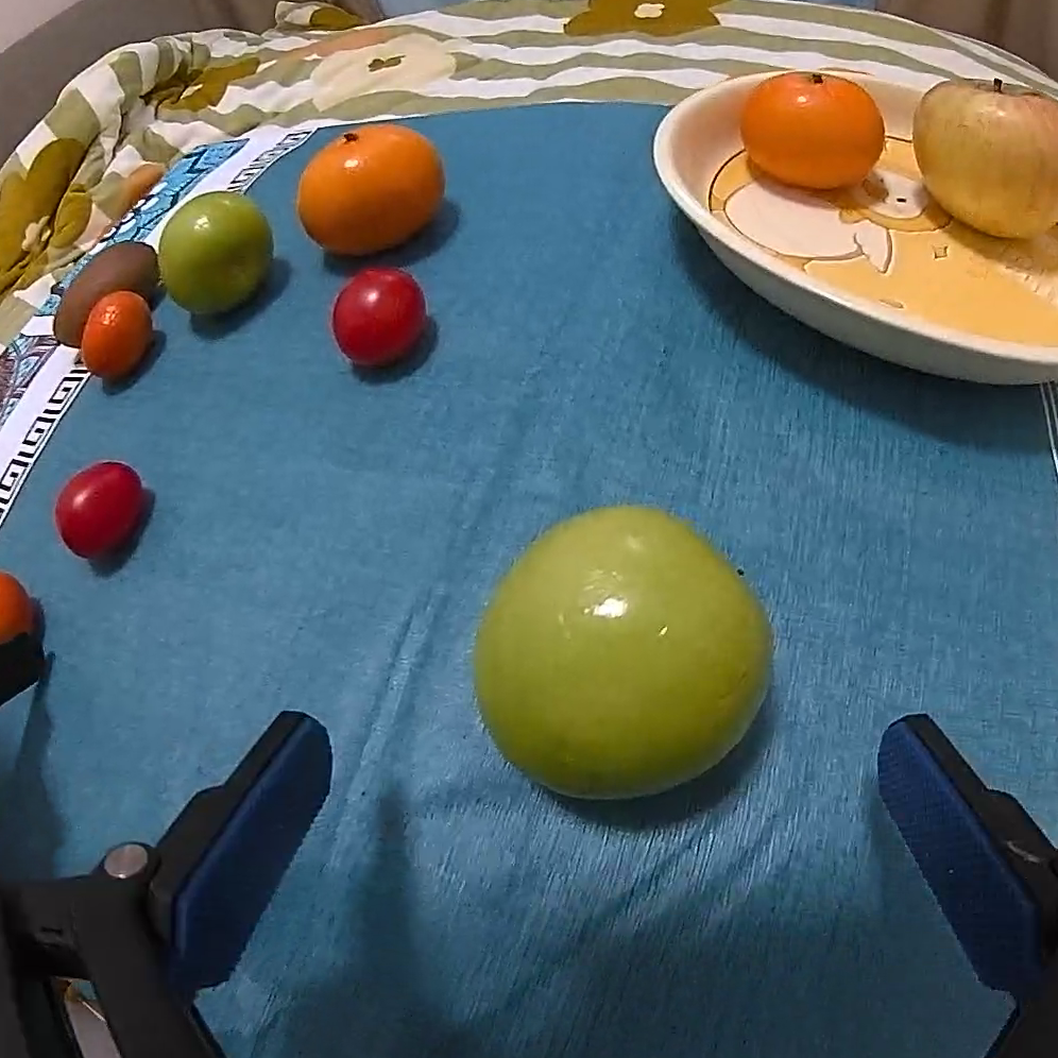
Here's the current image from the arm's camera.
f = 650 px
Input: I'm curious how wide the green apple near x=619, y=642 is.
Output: Close to 5.0 cm.
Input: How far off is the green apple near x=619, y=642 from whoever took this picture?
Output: It's 9.9 cm away.
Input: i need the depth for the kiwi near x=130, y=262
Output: Roughly 22.7 cm from the viewpoint.
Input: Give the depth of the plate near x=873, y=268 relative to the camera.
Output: The camera is 19.9 cm from the plate near x=873, y=268.
